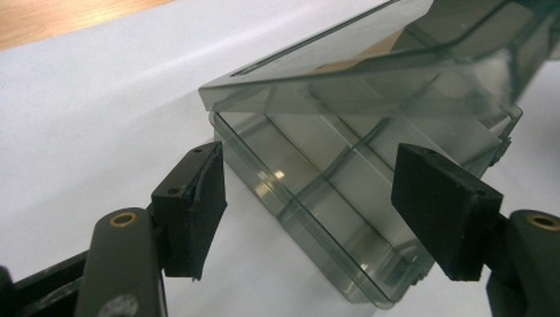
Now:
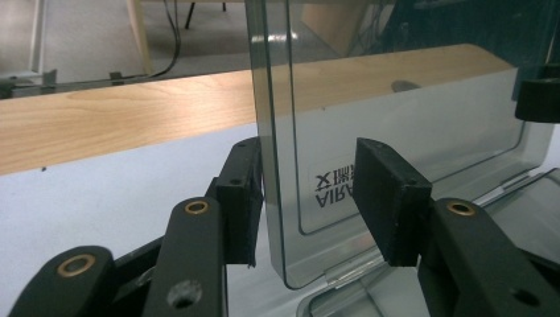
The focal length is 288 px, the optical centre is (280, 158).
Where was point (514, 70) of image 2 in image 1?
out of view
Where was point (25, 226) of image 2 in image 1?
out of view
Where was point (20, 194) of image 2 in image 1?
out of view
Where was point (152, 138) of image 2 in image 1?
[58, 34]
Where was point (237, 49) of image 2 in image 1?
out of view
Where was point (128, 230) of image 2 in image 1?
[66, 103]
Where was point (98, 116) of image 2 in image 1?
out of view
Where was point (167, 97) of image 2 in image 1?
out of view
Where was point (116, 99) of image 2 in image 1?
out of view
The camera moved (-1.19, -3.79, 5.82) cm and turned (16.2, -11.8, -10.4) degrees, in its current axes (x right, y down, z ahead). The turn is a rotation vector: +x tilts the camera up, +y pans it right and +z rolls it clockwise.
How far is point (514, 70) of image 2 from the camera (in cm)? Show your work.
Match in image 1: out of view, so can't triangulate
Depth by eye ≈ 16.8 cm
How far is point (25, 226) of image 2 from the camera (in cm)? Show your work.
Match in image 1: out of view, so can't triangulate
Depth by eye ≈ 14.2 cm
